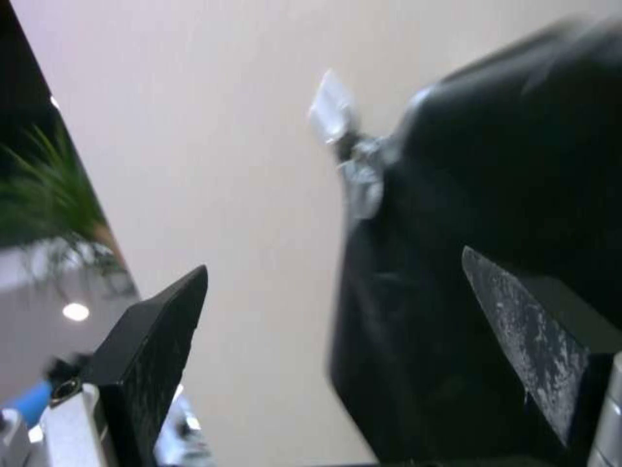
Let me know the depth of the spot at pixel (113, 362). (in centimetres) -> Approximately 7.9 cm.
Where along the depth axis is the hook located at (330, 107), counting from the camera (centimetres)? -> I'd say 30.5 cm.
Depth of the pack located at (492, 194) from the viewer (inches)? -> 7.8 in.
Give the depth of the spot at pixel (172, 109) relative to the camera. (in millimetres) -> Roughly 520 mm.
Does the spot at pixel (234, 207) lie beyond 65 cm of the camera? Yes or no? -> no
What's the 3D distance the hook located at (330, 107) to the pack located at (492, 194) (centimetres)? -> They're about 16.2 cm apart.
